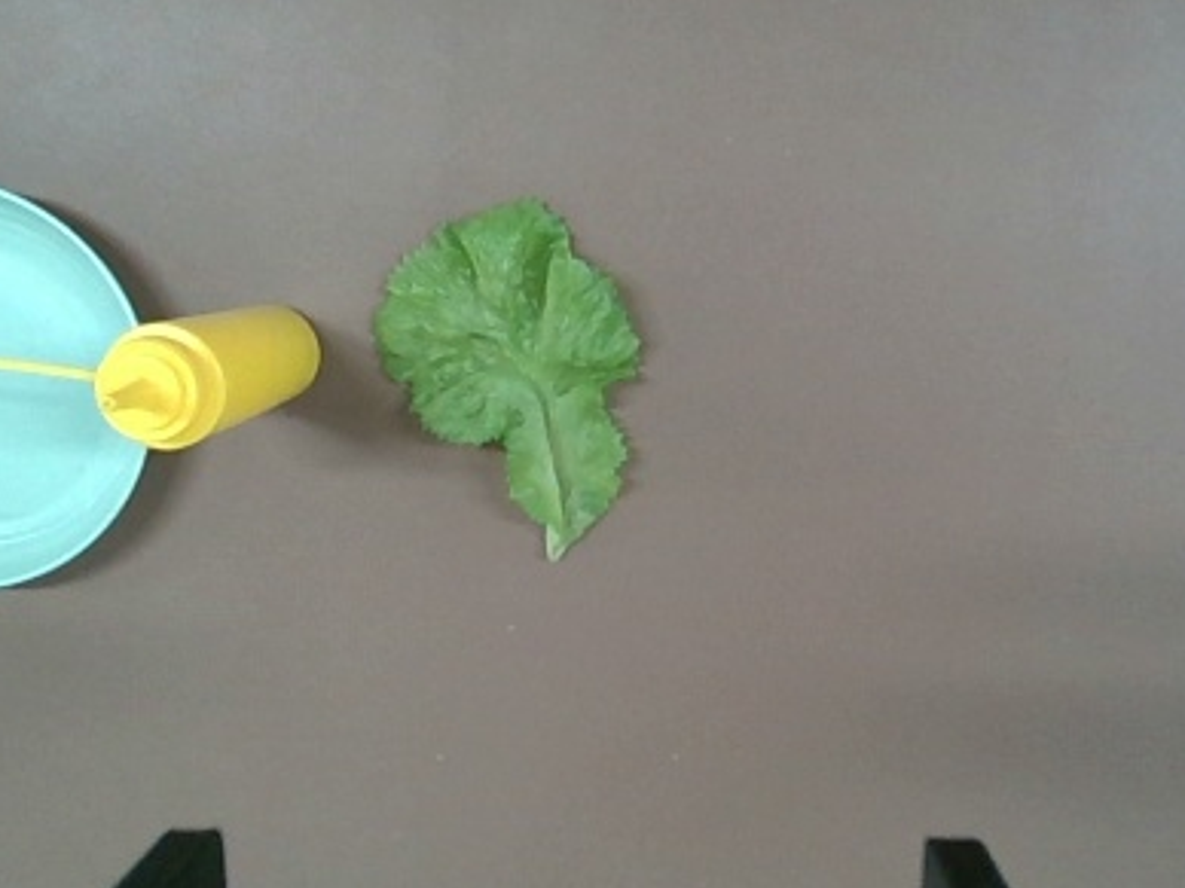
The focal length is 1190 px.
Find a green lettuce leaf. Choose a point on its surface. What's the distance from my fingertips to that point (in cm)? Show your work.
Where the fingertips would meet: at (586, 865), depth ≈ 16.4 cm
Green lettuce leaf: at (505, 337), depth ≈ 56.3 cm
Forward = object depth - fingertip depth = 56.3 - 16.4 = 39.9 cm
Right of the fingertips ≈ -6.5 cm
Down from the fingertips ≈ -10.7 cm
Total distance = √(forward² + right² + down²) = √(39.9² + (-6.5)² + (-10.7)²) = 41.8 cm
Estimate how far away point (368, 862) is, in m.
0.618
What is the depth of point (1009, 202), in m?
0.561
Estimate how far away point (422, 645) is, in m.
0.599
